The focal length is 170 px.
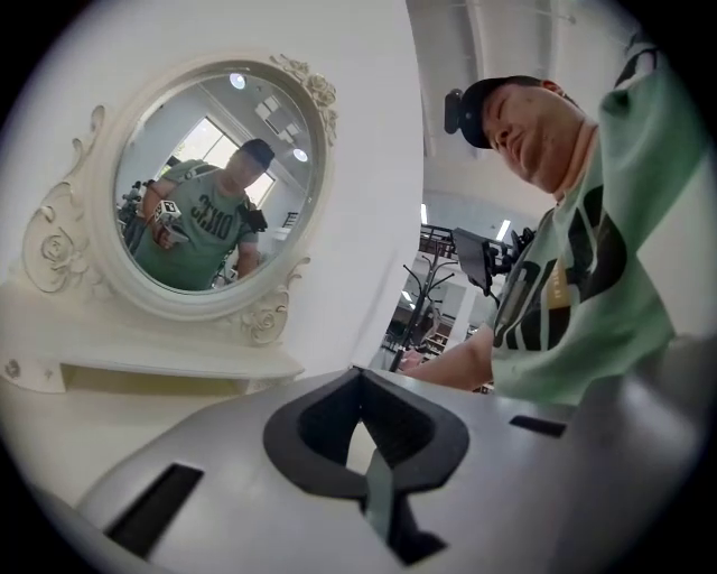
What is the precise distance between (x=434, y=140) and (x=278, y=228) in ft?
19.122

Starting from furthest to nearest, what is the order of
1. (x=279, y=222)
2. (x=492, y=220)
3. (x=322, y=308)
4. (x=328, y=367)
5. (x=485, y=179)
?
(x=492, y=220), (x=485, y=179), (x=328, y=367), (x=322, y=308), (x=279, y=222)

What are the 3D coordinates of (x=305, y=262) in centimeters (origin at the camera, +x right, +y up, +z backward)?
(-17.2, 7.8, -52.2)

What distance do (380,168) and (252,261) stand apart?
71.1cm

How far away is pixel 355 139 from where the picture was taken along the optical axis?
51.0cm

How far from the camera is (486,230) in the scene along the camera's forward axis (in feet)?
16.244

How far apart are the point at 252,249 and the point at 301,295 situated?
221 mm

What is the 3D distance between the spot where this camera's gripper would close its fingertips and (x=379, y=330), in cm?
152.5

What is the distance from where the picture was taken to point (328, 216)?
21.66 inches

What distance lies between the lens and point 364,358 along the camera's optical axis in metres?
1.478

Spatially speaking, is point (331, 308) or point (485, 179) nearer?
point (331, 308)

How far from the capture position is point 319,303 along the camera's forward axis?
668 mm

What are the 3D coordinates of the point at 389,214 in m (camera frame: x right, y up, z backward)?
(0.181, 0.441, -0.968)

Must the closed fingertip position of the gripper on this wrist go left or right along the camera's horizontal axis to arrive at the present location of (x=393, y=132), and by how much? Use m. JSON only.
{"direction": "right", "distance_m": 0.176}

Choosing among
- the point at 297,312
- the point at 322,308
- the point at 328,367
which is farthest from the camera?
the point at 328,367

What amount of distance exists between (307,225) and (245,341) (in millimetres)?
383

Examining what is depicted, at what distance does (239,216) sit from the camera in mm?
354

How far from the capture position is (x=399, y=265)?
1473 mm

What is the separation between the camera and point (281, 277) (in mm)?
465

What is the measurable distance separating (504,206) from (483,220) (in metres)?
0.837

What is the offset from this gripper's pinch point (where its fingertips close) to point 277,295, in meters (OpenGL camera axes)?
(-0.250, 0.030, -0.360)

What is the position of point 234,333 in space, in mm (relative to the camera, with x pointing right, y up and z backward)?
(-333, -124, -385)

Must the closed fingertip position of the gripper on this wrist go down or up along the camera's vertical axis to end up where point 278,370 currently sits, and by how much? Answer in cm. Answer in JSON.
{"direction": "down", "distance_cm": 17.3}

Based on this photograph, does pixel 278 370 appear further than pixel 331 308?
No

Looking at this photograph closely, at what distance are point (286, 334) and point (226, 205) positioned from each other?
43.1cm

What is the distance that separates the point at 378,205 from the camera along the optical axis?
0.816 metres

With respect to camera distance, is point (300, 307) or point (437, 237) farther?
point (437, 237)
